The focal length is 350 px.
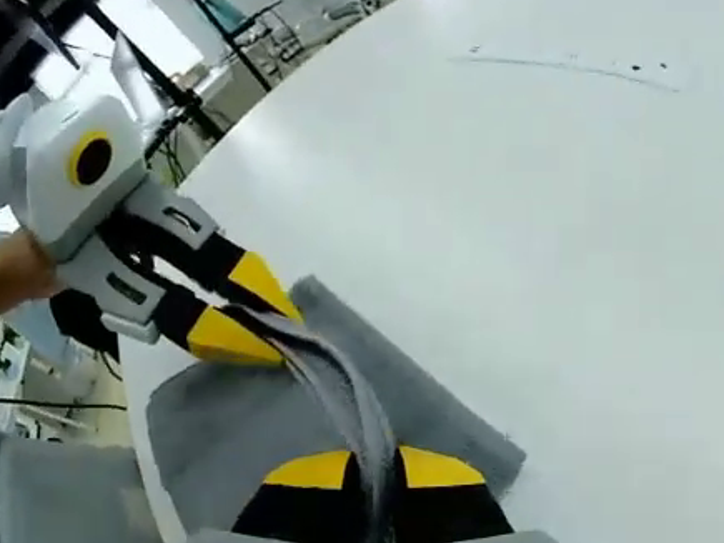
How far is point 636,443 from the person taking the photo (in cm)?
10.5

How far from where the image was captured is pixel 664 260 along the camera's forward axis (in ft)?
0.451

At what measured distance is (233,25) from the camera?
139.1cm

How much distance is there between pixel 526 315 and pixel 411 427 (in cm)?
8.4

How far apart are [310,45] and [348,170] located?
2.904m

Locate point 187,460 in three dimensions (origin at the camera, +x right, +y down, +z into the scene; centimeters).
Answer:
(-10.4, 11.0, 16.7)

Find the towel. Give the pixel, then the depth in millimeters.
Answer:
[230, 430], 170 millimeters

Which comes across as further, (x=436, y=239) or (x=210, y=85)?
(x=210, y=85)

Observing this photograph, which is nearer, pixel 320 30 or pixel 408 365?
pixel 408 365

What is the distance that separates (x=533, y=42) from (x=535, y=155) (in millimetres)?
217

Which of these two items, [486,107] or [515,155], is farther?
[486,107]

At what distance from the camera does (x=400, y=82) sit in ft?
1.282

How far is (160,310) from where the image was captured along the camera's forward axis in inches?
6.02

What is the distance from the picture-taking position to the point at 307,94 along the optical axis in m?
0.544

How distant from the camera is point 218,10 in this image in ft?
4.301

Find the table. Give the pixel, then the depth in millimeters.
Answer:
(613, 239), 161 millimeters

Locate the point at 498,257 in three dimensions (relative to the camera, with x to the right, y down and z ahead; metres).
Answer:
(0.080, -0.009, 0.196)

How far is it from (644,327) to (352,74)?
20.47 inches

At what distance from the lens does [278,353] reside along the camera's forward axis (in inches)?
6.66
